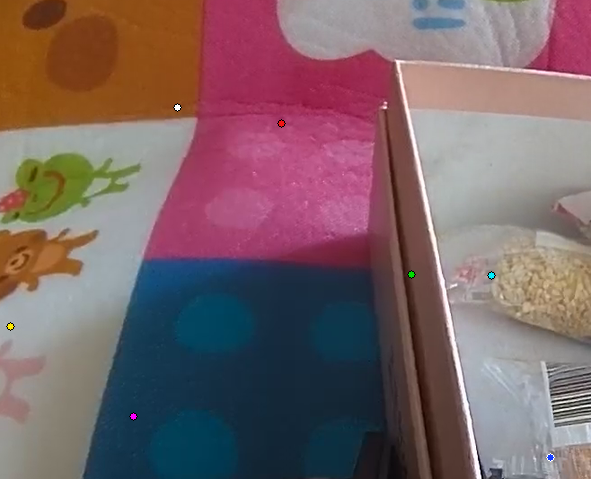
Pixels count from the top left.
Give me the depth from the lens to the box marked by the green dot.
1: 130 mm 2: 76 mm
1
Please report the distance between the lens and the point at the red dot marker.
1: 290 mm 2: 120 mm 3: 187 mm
1
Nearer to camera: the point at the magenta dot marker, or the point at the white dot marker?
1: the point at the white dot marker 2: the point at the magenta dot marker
2
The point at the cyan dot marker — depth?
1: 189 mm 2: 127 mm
1
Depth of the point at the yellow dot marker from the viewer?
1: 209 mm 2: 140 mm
1
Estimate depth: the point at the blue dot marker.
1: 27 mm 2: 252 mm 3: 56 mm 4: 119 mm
4
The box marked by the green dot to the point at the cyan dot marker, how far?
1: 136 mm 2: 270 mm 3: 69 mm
3
